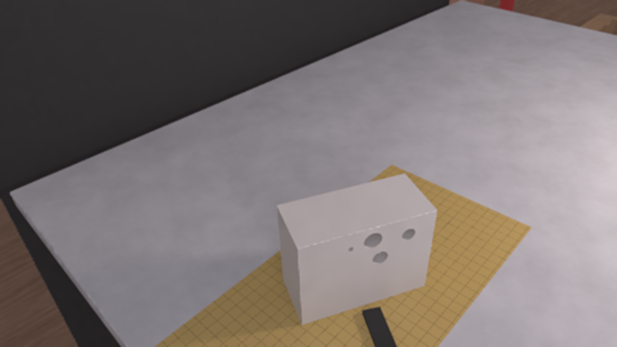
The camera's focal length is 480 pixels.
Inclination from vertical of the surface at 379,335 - 89 deg
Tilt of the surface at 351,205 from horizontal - 0 deg
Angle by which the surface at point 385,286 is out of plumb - 0 deg
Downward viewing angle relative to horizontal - 36 deg
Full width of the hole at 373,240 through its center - 0.02 m
